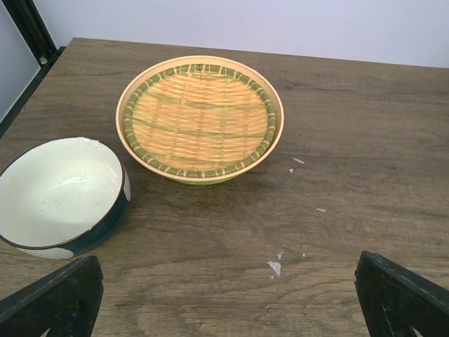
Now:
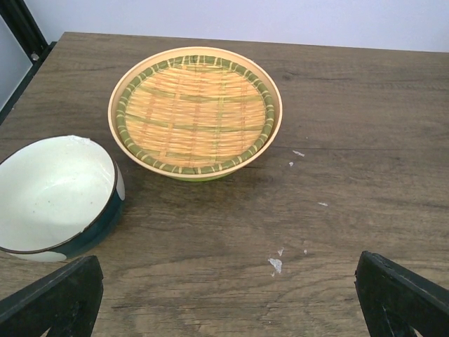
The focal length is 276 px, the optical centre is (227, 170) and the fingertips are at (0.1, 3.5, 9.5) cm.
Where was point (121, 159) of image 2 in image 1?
[128, 162]
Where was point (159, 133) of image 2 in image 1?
[165, 138]
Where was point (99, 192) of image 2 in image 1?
[105, 192]
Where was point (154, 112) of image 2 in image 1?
[160, 117]
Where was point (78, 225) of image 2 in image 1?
[84, 224]
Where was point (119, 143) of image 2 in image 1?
[126, 146]
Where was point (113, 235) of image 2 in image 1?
[117, 235]
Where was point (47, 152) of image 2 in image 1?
[56, 153]
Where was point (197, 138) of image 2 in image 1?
[201, 143]
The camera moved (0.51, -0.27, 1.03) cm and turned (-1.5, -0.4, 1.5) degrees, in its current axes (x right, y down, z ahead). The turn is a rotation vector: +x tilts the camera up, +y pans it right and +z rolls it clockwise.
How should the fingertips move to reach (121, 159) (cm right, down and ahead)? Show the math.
Match in image 1: (128, 162)
Lens distortion: small
Without the rotation = (128, 162) rotated by (1.5, 0.4, -1.5) degrees = (130, 157)
Shift in x = 130 - 121 = 9 px, too small to triangulate
Depth ≈ 32.5 cm
Right of the camera = (x - centre x) * depth / focal length = (121 - 227) * 32.5 / 276 = -12.5 cm
Down from the camera = (y - centre y) * depth / focal length = (159 - 170) * 32.5 / 276 = -1.3 cm
Offset = (right, down, depth) - fingertips = (-12.5, -1.3, 32.5) - (0.1, 3.5, 9.5) = (-12.6, -4.8, 23.0) cm
Between the fingers? no
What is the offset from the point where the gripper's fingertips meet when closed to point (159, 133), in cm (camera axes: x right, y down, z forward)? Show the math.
Match in image 1: (165, 138)
Lens distortion: small
Without the rotation = (165, 138) rotated by (1.5, 0.4, -1.5) degrees = (166, 132)
Shift in x = 166 - 159 = 7 px, too small to triangulate
Depth ≈ 30.6 cm
Right of the camera = (x - centre x) * depth / focal length = (159 - 227) * 30.6 / 276 = -7.5 cm
Down from the camera = (y - centre y) * depth / focal length = (133 - 170) * 30.6 / 276 = -4.1 cm
Offset = (right, down, depth) - fingertips = (-7.5, -4.1, 30.6) - (0.1, 3.5, 9.5) = (-7.6, -7.6, 21.1) cm
Between the fingers? no
